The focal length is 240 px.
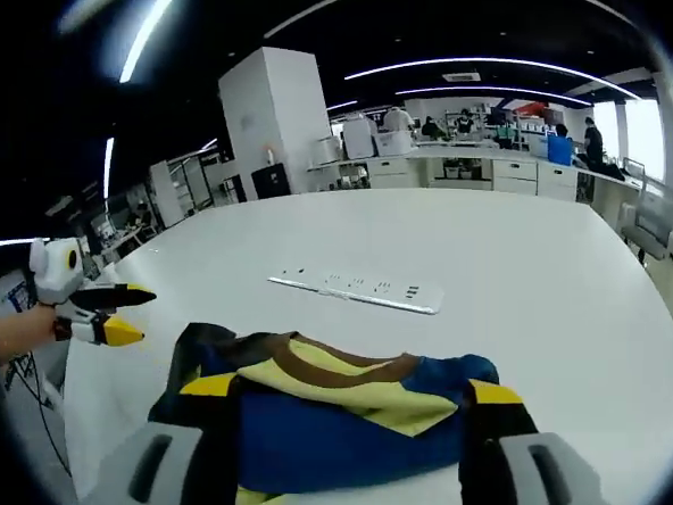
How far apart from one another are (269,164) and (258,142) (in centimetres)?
35.2

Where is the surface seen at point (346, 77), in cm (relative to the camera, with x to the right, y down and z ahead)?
(15.4, -368.3, 407.5)

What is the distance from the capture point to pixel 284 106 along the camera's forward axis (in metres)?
2.389

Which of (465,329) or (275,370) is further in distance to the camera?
(465,329)

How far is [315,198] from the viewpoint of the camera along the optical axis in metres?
0.973

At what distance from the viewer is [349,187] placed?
114.78 inches

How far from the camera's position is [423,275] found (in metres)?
0.338

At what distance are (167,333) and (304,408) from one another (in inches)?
12.79

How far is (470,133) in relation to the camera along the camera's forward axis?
4324mm

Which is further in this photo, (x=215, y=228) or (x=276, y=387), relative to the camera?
(x=215, y=228)

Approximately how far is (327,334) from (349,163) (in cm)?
221.5

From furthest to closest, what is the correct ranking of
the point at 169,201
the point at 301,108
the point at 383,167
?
1. the point at 169,201
2. the point at 301,108
3. the point at 383,167

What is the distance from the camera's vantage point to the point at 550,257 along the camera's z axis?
29.3cm

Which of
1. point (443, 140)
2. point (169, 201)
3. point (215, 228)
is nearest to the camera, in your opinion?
point (215, 228)

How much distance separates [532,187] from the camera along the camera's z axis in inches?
55.90

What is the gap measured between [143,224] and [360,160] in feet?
16.215

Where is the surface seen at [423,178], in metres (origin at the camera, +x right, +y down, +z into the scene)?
(0.925, -0.816, 2.387)

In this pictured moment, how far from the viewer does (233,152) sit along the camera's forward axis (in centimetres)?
289.8

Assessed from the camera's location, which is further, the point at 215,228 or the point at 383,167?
the point at 383,167

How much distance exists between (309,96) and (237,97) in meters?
0.954

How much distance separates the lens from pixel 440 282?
0.314m

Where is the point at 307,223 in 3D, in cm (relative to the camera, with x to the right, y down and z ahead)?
(-8.3, -8.3, 68.2)

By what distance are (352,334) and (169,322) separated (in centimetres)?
35.1
